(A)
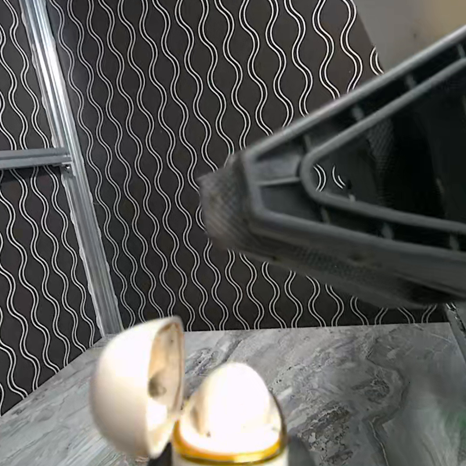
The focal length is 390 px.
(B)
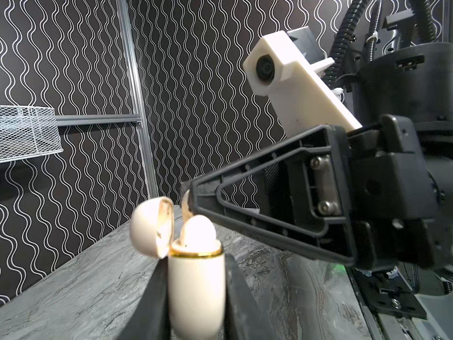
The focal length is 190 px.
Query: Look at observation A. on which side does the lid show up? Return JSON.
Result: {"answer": "left"}
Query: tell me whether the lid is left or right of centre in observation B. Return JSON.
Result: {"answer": "left"}
